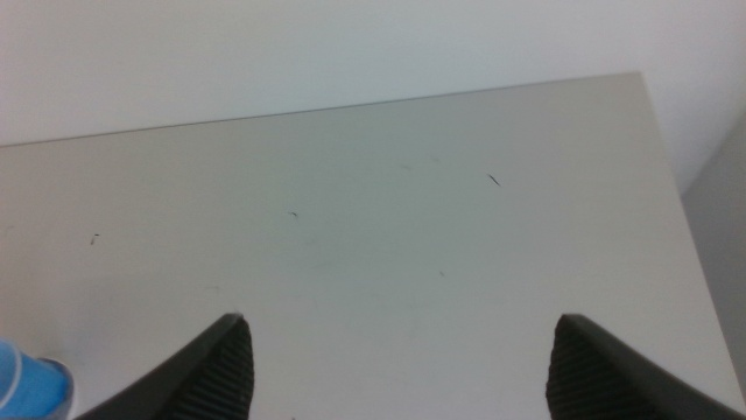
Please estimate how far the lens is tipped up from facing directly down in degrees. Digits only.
29
